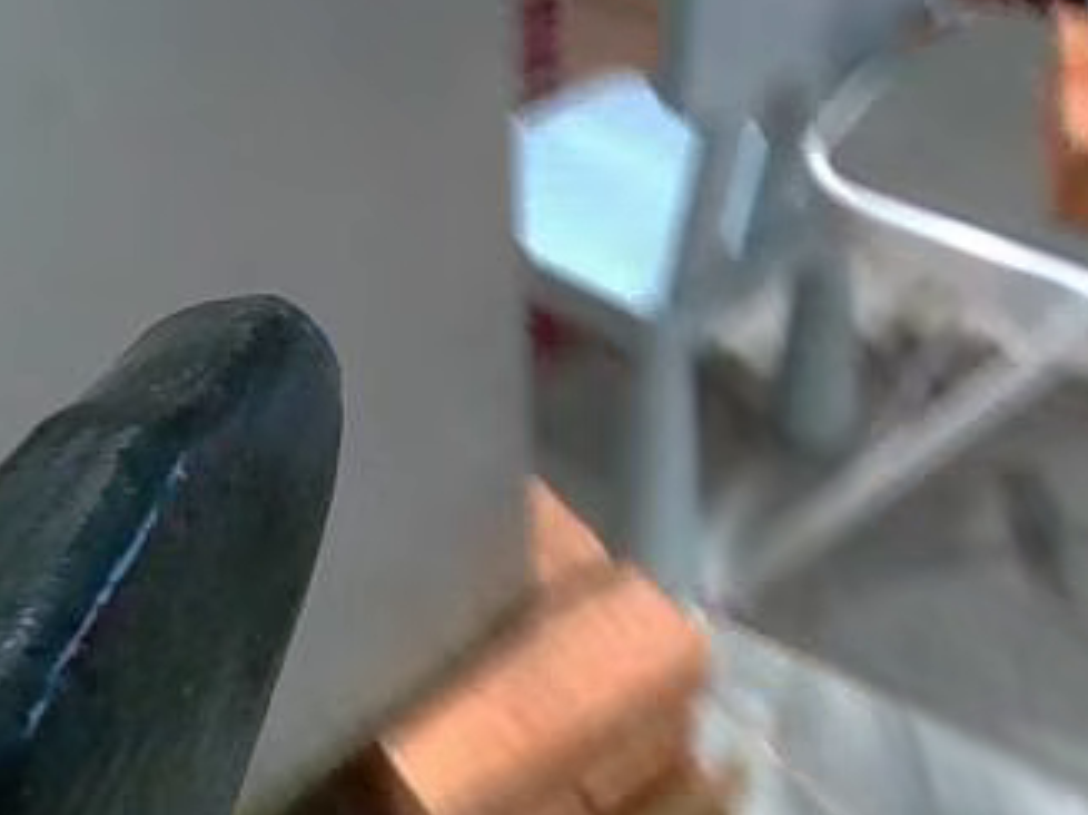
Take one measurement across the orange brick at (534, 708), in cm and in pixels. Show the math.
Physical size: about 8.6 cm
Opposite edges: (495, 655), (580, 770)
Size in pixels = sqrt((580 - 495)^2 + (770 - 655)^2) = 143 px
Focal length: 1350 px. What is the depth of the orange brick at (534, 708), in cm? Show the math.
Depth = focal length * physical size / size in pixels = 1350 * 8.6 / 143 = 81.2 cm
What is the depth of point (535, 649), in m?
0.834
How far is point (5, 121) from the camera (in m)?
0.454
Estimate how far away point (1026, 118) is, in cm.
97.9
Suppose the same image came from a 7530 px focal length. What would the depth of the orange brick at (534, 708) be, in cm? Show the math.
Depth = focal length * physical size / size in pixels = 7530 * 8.6 / 143 = 452.9 cm
